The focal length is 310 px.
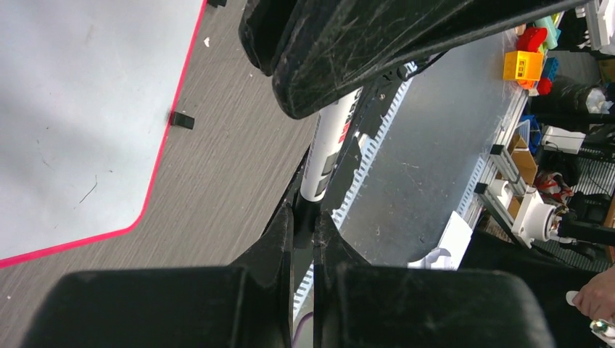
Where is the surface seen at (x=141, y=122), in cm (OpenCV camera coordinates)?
(-14.7, -4.7, 27.7)

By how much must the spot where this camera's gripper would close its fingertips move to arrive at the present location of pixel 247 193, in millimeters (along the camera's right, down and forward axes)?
(-77, 5, 268)

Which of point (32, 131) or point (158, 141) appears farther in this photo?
point (158, 141)

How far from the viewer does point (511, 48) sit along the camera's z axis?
31.07 inches

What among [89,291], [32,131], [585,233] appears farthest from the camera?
[585,233]

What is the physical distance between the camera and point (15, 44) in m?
0.158

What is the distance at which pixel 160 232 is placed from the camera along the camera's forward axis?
359 millimetres

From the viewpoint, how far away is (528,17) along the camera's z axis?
7.0cm

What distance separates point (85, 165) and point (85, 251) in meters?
0.141

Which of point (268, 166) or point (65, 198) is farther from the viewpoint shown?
point (268, 166)

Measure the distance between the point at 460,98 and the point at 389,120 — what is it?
0.237 m

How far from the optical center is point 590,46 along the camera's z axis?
128.0 centimetres

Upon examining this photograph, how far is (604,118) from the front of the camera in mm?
2712

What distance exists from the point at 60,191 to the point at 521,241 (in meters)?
1.103

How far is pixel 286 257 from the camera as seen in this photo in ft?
0.286

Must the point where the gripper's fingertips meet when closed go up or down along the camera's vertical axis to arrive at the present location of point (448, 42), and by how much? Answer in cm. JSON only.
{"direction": "up", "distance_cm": 4.8}

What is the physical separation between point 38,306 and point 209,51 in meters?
0.314

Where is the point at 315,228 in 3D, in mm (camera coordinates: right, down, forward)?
(3, 19, 115)

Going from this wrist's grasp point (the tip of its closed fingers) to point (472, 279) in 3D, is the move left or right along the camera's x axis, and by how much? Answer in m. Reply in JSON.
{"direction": "right", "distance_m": 0.020}

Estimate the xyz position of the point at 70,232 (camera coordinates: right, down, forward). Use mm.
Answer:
(-176, 42, 230)

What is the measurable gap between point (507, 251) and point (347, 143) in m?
0.676

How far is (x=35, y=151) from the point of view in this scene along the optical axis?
0.184m

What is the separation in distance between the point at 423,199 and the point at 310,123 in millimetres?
338

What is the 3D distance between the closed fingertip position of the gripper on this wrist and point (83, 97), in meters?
0.172

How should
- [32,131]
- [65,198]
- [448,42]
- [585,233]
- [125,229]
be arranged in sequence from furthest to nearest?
[585,233]
[125,229]
[65,198]
[32,131]
[448,42]

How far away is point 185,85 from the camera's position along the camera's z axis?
0.348 meters

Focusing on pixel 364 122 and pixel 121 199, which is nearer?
pixel 121 199
